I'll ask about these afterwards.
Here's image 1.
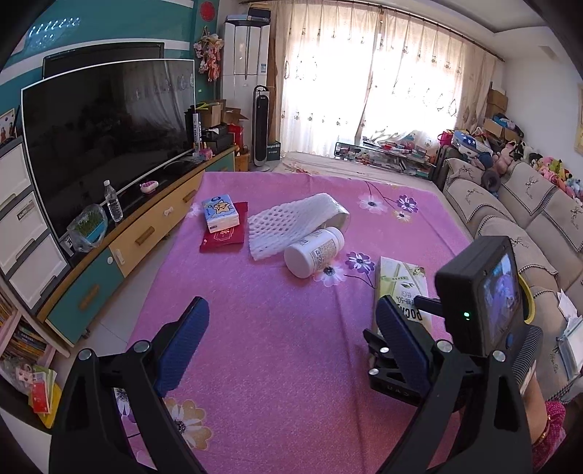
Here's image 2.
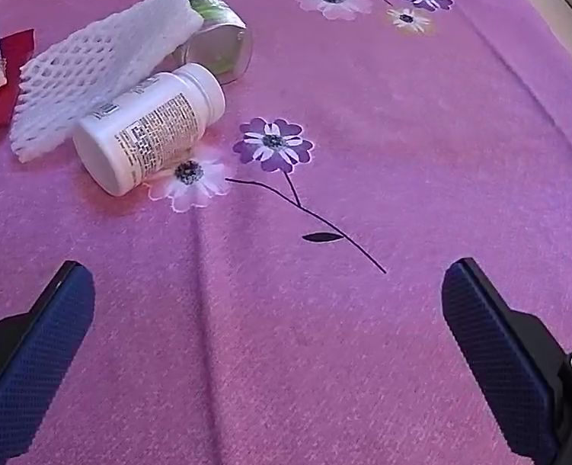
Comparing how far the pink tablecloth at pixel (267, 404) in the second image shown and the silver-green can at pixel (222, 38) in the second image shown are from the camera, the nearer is the pink tablecloth.
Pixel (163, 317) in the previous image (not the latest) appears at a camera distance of 22.7 cm.
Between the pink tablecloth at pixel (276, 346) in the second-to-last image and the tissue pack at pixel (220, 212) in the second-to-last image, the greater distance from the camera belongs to the tissue pack.
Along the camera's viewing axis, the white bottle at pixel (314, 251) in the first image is 27.8 cm out.
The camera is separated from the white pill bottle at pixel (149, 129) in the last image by 22.9 cm.
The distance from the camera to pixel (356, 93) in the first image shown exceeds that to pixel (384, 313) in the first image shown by 212.7 cm.
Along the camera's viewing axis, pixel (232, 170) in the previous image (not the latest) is 204.7 cm out.
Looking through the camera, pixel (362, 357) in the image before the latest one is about 21.0 cm away.
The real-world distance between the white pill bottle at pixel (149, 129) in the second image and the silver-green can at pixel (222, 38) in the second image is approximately 9.5 cm.
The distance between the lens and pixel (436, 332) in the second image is 21.8 cm.
